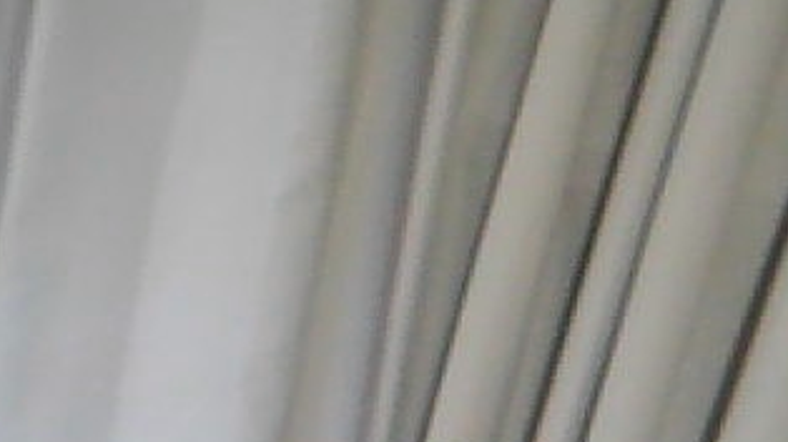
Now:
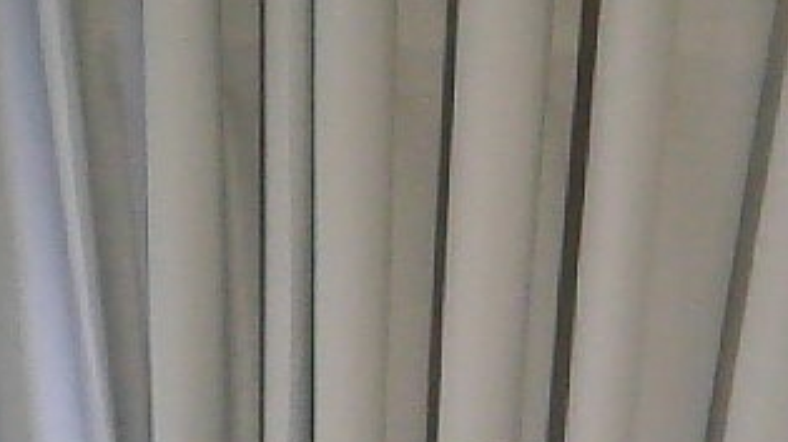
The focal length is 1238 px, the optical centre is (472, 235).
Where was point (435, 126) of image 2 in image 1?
[755, 278]
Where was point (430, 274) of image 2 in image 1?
[709, 414]
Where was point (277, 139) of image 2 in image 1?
[604, 253]
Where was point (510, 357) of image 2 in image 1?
out of view
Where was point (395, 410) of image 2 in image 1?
out of view
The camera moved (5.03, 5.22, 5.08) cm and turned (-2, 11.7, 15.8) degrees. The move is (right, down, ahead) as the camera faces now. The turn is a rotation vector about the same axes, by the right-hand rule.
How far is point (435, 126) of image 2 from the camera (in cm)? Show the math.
In image 1: (755, 278)
Lens distortion: small
With the camera's turn undone = (755, 278) rotated by (2, -11.7, -15.8) degrees = (496, 192)
Shift in y = 192 - 126 = 66 px
Pixels from centre = 192 - 235 = -43 px
Depth = (focal length * move down - pixels from centre * move ahead) / shift = (1238 * 5.22 - (-43) * 5.08) / 66 = (6462.36 - (-218.44)) / 66 = 6680.8 / 66 = 101.2 cm
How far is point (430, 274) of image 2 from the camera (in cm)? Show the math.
In image 1: (709, 414)
Lens distortion: small
With the camera's turn undone = (709, 414) rotated by (2, -11.7, -15.8) degrees = (489, 332)
Shift in x = 489 - 430 = 59 px
Pixels from centre = 489 - 472 = 17 px
Depth = (focal length * move right - pixels from centre * move ahead) / shift = (1238 * 5.03 - 17 * 5.08) / 59 = (6227.14 - 86.36) / 59 = 6140.78 / 59 = 104.1 cm
